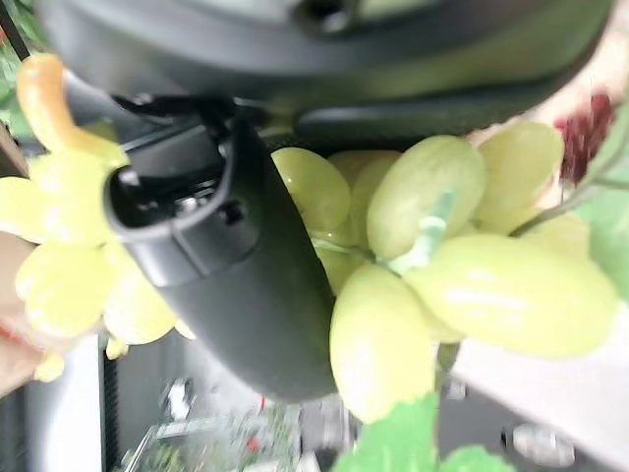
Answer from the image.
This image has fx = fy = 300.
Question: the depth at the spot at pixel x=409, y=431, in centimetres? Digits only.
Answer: 5.5

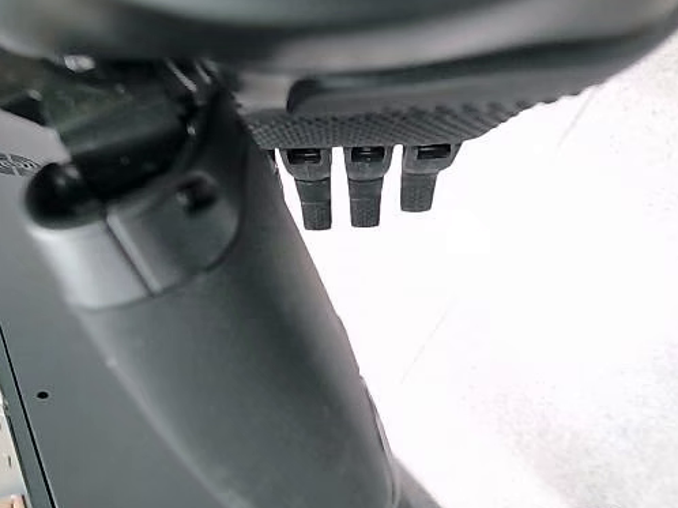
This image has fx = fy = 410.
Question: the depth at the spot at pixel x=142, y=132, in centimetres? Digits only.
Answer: 4.9

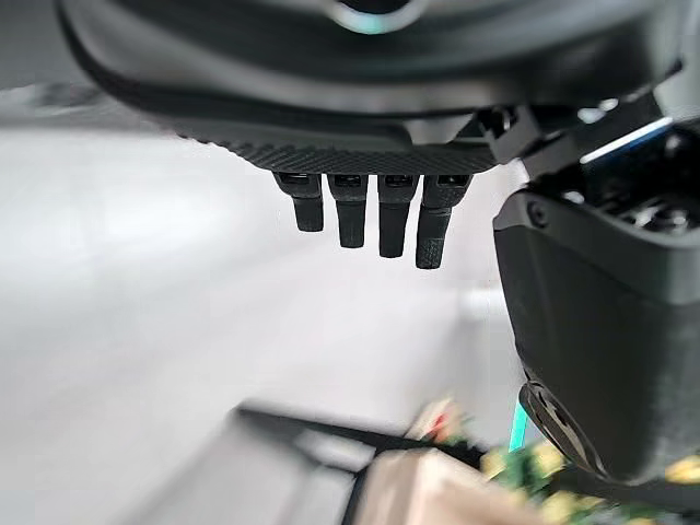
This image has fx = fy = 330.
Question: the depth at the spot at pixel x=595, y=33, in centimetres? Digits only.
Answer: 4.0

